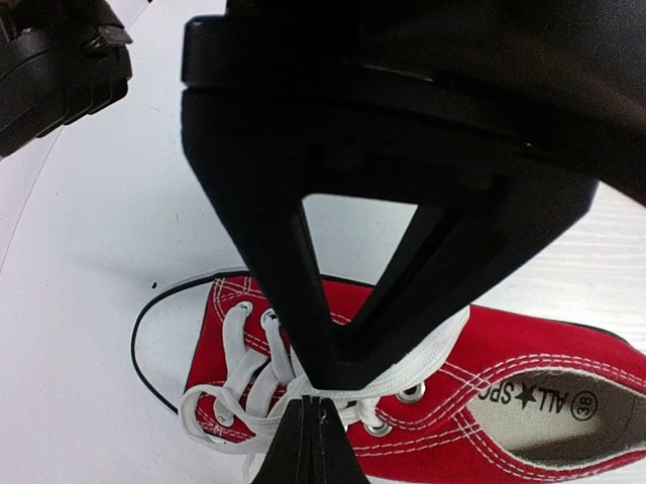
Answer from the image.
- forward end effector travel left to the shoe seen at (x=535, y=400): 0.9 centimeters
